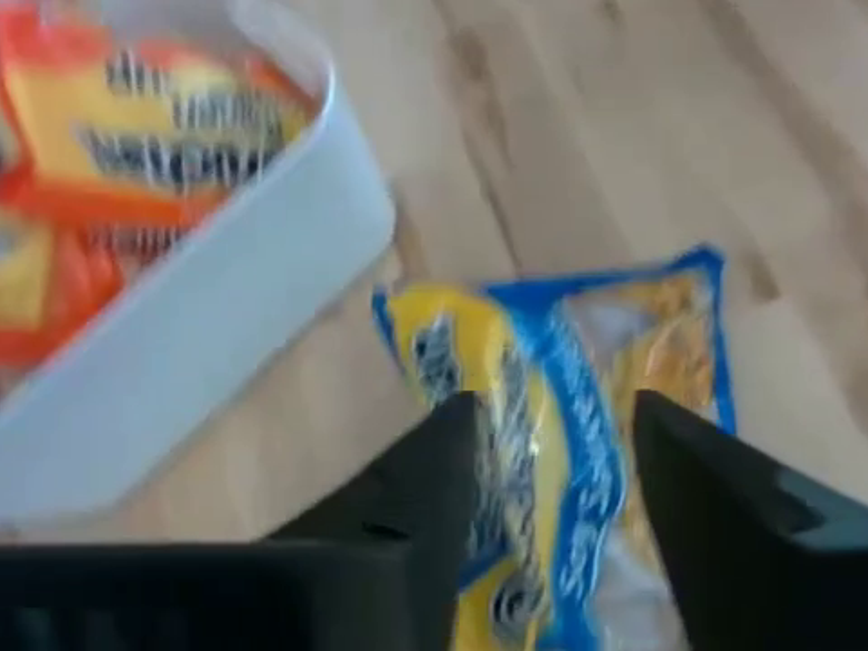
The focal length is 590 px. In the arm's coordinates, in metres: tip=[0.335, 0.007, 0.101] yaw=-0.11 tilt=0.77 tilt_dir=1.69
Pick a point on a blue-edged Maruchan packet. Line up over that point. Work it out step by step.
Blue-edged Maruchan packet: pixel (561, 425)
Going straight down, the gripper lands at: (602, 476)
Error right in the picture ≈ -0.012 m
Error up in the picture ≈ 0.015 m
Picture right, in the arm's axes = (cos(yaw), sin(yaw)) = (cos(-0.11), sin(-0.11)) = (0.994, -0.110)
Picture up, in the arm's axes = (-sin(yaw), cos(yaw)) = (0.110, 0.994)
Move = error right · picture right + error up · picture up = -0.012 · (0.994, -0.110) + 0.015 · (0.110, 0.994) = (-0.010, 0.016) m
Goal = tip + move = (0.335, 0.007) + (-0.010, 0.016) = (0.325, 0.023) m
Length of the move = √((-0.010)² + 0.016²) = 0.019 m
Lined up before moving (within 0.02 m)? 0.019 < 0.02, so yes
